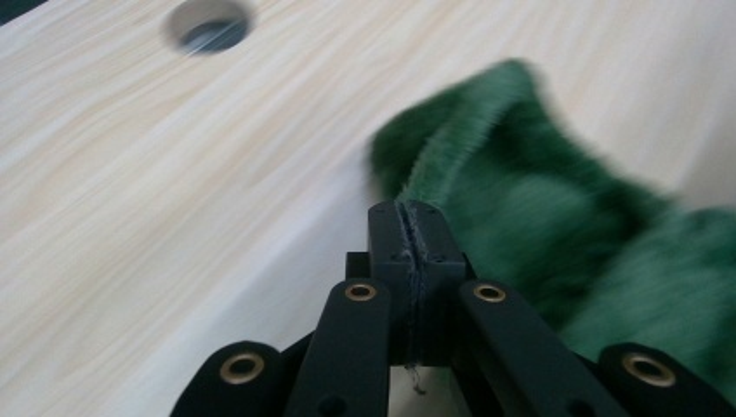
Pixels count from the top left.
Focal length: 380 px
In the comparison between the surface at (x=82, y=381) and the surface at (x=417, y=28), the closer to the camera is the surface at (x=82, y=381).
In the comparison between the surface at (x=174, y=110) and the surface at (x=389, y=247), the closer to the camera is the surface at (x=389, y=247).
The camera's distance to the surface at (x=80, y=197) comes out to 17.1 cm.
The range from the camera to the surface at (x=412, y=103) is 19.8 cm.
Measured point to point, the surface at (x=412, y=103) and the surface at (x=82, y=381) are 18.7 cm apart.
